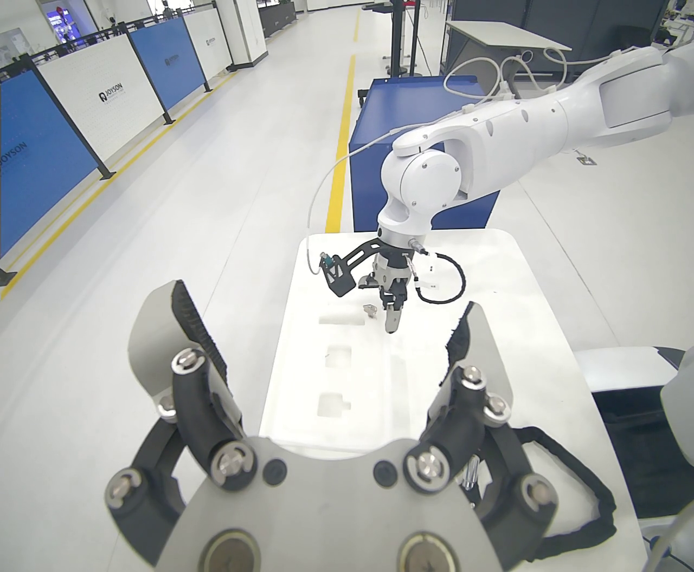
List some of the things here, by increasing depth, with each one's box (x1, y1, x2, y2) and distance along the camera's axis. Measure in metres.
1. blue partition panel: [349, 76, 498, 232], 0.859 m
2. white partition panel: [38, 35, 163, 160], 2.533 m
3. blue partition panel: [131, 18, 205, 109], 3.327 m
4. white partition panel: [184, 8, 232, 80], 4.093 m
5. white pillar: [217, 0, 267, 66], 4.453 m

